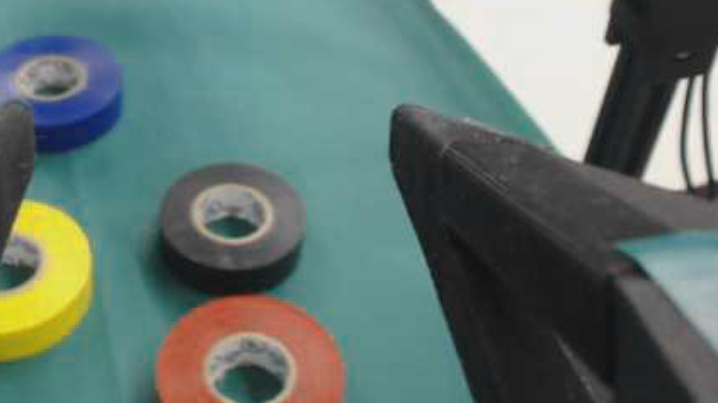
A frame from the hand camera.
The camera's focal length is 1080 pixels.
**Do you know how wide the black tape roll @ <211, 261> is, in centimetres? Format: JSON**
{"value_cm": 6.4}

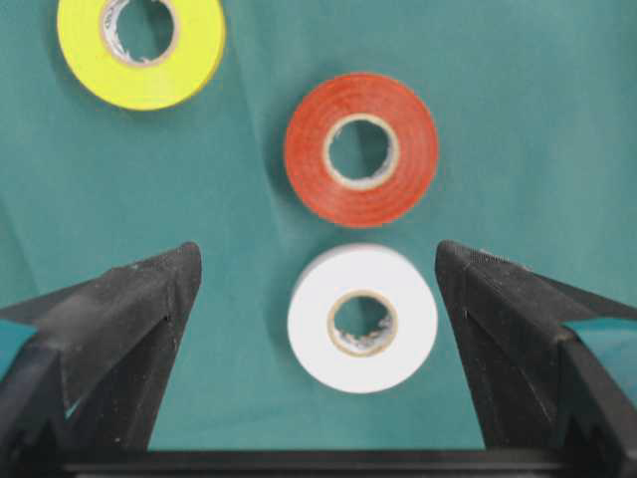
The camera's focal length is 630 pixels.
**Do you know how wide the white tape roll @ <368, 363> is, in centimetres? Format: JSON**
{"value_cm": 7.6}

